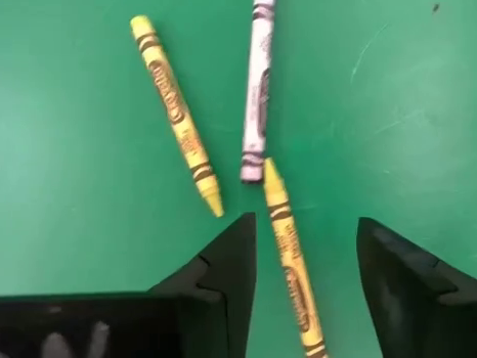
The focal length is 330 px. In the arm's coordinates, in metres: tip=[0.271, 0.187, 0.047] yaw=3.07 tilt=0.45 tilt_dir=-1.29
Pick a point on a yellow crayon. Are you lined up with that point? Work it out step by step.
Yellow crayon: pixel (290, 253)
Spot straight below the gripper: (315, 223)
Error right in the image ≈ -0.009 m
Error up in the image ≈ -0.012 m
Image right, in the arm's axes = (cos(yaw), sin(yaw)) = (cos(3.07), sin(3.07)) = (-0.997, 0.072)
Image up, in the arm's axes = (-sin(yaw), cos(yaw)) = (-0.072, -0.997)
Move = error right * image right + error up * image up = -0.009 * (-0.997, 0.072) + (-0.012) * (-0.072, -0.997) = (0.010, 0.011) m
New position = tip + move = (0.271, 0.187) + (0.010, 0.011) = (0.281, 0.198) m
Length of the move = sqrt(0.010^2 + 0.011^2) = 0.015 m
Lined up (within 0.02 m)? 0.015 < 0.02, so yes
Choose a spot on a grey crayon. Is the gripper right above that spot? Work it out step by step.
Grey crayon: pixel (257, 87)
Spot straight below the gripper: (315, 223)
Error right in the image ≈ -0.022 m
Error up in the image ≈ 0.056 m
Image right, in the arm's axes = (cos(yaw), sin(yaw)) = (cos(3.07), sin(3.07)) = (-0.997, 0.072)
Image up, in the arm's axes = (-sin(yaw), cos(yaw)) = (-0.072, -0.997)
Move = error right * image right + error up * image up = -0.022 * (-0.997, 0.072) + 0.056 * (-0.072, -0.997) = (0.018, -0.057) m
New position = tip + move = (0.271, 0.187) + (0.018, -0.057) = (0.289, 0.130) m
Length of the move = sqrt(0.018^2 + (-0.057)^2) = 0.060 m
Lined up (within 0.02 m)? 0.060 >= 0.02, so no
